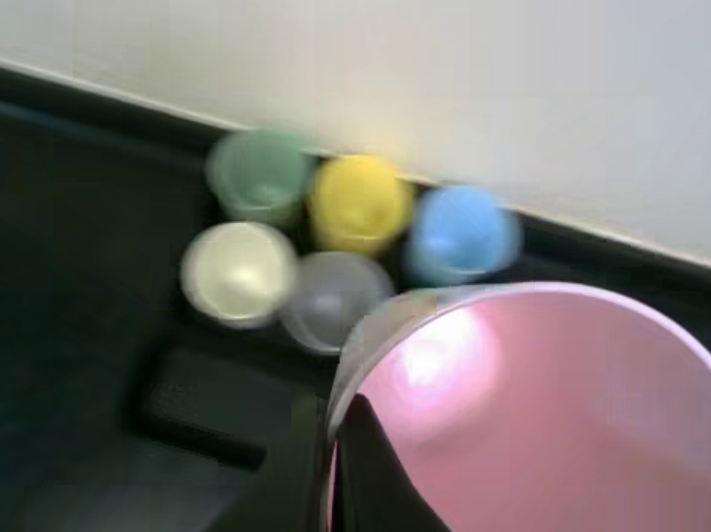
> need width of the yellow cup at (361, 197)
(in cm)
About 8.7 cm
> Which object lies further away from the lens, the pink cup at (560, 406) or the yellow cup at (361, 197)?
The yellow cup
